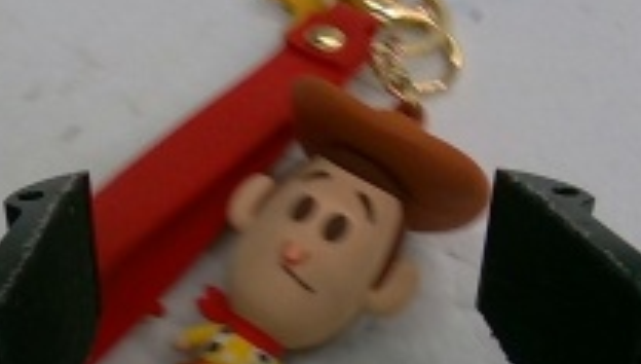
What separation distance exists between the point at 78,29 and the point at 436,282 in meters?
0.100

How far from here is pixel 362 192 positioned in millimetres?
112

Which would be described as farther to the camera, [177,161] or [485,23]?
[485,23]

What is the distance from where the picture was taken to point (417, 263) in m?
0.131

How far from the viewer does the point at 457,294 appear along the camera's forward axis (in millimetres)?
128

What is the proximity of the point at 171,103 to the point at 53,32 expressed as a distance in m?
0.036

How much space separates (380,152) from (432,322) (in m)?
0.034

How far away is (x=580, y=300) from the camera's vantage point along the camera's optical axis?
8.0cm

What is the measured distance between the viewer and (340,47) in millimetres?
147

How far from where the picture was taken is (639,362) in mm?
71

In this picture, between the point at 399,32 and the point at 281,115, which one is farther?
the point at 399,32

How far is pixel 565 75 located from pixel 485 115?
24 millimetres

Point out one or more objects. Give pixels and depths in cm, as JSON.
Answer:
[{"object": "red strap", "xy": [201, 195], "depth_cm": 12.2}]

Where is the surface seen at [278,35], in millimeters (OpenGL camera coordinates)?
(-10, 34, -161)

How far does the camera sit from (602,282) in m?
0.077

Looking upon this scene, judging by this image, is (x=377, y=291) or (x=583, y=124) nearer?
(x=377, y=291)

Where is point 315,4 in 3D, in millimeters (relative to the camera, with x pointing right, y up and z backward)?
(-2, 41, -164)

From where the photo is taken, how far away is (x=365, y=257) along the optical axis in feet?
0.354
